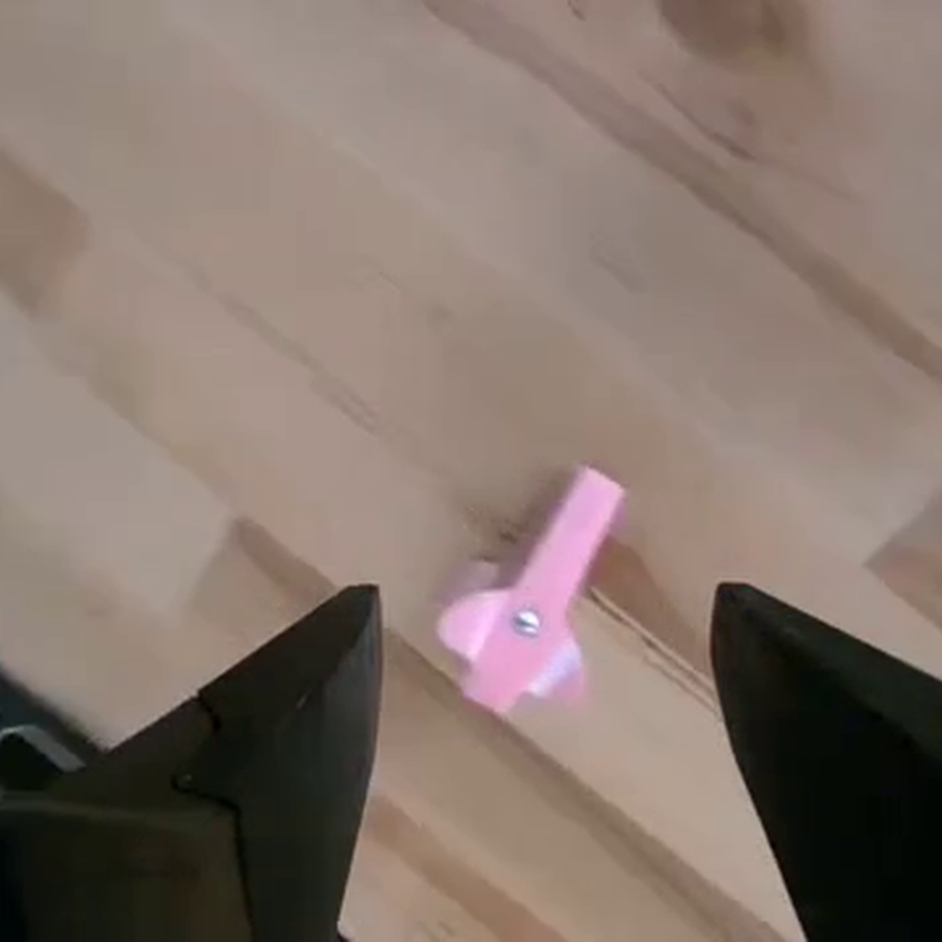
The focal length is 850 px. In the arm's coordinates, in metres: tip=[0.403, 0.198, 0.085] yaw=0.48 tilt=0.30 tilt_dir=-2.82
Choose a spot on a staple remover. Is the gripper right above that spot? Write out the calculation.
Staple remover: pixel (529, 608)
Going straight down, the gripper lands at: (632, 445)
Offset right in the picture ≈ -0.015 m
Offset up in the picture ≈ -0.026 m
Picture right, in the arm's axes = (cos(yaw), sin(yaw)) = (cos(0.48), sin(0.48)) = (0.887, 0.462)
Picture up, in the arm's axes = (-sin(yaw), cos(yaw)) = (-0.462, 0.887)
Move = offset right * picture right + offset up * picture up = -0.015 * (0.887, 0.462) + (-0.026) * (-0.462, 0.887) = (-0.001, -0.030) m
Target = tip + move = (0.403, 0.198) + (-0.001, -0.030) = (0.402, 0.168) m
Distance to move = sqrt((-0.001)^2 + (-0.030)^2) = 0.030 m
Lined up (within 0.02 m)? 0.030 >= 0.02, so no
